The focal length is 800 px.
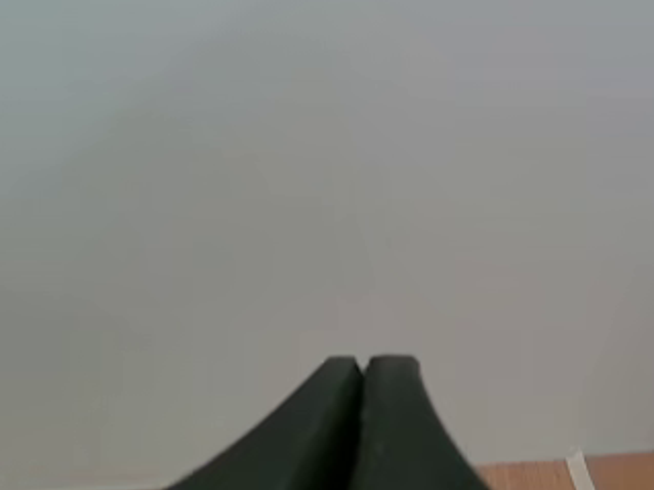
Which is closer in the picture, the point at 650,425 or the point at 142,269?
the point at 142,269

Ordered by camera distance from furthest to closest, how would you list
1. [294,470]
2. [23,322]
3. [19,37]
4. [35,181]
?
[23,322]
[35,181]
[19,37]
[294,470]

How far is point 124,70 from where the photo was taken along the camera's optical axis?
0.42 metres

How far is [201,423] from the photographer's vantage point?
514mm

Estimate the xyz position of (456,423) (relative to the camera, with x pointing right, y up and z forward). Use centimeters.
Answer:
(8.3, -11.3, 51.1)

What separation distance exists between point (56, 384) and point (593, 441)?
33.4 centimetres

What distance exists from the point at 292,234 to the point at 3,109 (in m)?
0.16

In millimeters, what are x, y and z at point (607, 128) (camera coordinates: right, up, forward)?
(156, 64, 421)

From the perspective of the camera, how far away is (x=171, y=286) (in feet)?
1.55

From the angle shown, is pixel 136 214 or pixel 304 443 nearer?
pixel 304 443

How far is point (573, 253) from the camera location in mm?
457

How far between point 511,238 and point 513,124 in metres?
0.07

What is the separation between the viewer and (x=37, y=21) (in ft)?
1.33

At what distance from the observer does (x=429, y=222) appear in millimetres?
450

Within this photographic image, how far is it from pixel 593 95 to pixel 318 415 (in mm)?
363

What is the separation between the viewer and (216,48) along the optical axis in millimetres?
409

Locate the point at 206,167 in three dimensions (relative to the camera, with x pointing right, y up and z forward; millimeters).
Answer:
(-63, 42, 439)

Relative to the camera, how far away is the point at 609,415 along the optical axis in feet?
1.66

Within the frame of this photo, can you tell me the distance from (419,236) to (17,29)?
9.10 inches

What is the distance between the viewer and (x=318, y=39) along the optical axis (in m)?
0.41

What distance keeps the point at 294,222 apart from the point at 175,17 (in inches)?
4.94

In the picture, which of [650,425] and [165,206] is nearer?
[165,206]

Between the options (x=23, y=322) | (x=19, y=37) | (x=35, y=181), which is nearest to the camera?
(x=19, y=37)
